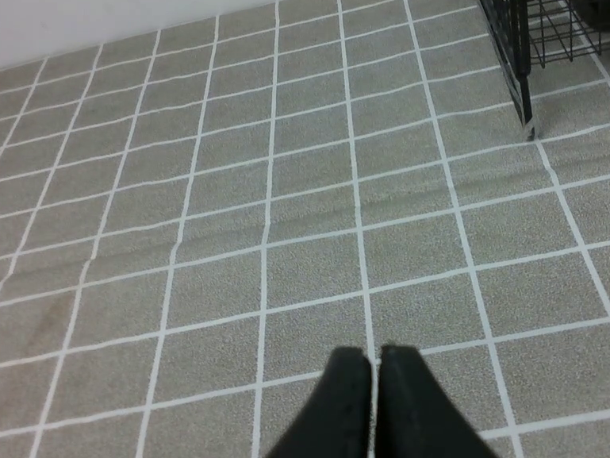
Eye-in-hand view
How far do you reckon the rack located at column 508, row 21 is from the surface at column 110, row 5? A rough figure will do. Reply in plain English. About 35 cm apart.
How far do you reckon the surface at column 308, row 259 is from the surface at column 292, row 180? A rough figure will do. Reply in plain English. About 7 cm apart.
How far do you reckon the surface at column 177, row 108 is from the surface at column 314, row 403? A rough figure will do. Reply in plain English. About 41 cm apart.
How far do you reckon the surface at column 266, row 183 is from the surface at column 355, row 106? A rough figure will do. Reply in plain English. About 8 cm apart.
Depth ordering question: the surface at column 355, row 106 in front of the rack located at column 508, row 21 relative to the camera? Reply YES or NO. NO
Is the distance from the camera to the surface at column 308, row 259 greater than the distance to the surface at column 177, row 108? Reply YES or NO. NO
So which is further, the surface at column 266, row 183 or the surface at column 314, row 403? Reply in plain English. The surface at column 266, row 183, by depth.
Give the depth of the surface at column 110, row 5 relative to the camera. A rough figure will do. Reply in plain English. Approximately 57 cm.
